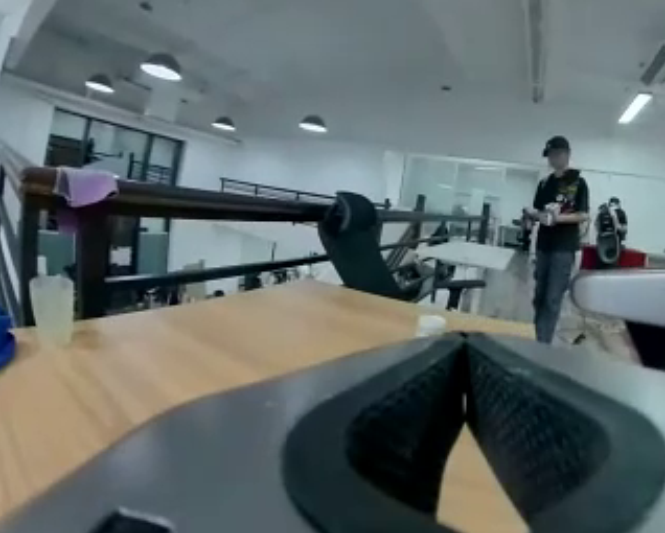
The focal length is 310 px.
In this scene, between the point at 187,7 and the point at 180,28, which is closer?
the point at 187,7

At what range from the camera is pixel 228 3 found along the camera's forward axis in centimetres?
353.0

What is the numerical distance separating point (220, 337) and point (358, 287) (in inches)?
23.89

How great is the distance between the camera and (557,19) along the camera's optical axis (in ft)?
6.632

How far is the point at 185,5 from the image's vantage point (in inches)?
145.65

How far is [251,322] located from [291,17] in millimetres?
4442

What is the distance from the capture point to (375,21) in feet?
10.786

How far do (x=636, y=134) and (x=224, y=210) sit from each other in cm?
581.7

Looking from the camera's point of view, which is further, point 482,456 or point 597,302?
point 482,456

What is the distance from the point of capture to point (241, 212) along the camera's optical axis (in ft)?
3.403

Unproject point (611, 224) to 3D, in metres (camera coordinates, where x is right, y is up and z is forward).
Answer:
(3.869, 0.380, 3.307)

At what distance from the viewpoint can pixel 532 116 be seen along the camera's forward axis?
4059mm

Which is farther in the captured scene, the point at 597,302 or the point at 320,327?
the point at 320,327

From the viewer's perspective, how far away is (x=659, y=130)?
2895mm

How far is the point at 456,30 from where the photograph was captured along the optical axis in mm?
2960

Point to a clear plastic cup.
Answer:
[51,306]

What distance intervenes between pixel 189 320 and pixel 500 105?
5424 millimetres

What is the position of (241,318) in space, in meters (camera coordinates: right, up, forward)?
(-0.214, -0.124, 0.806)
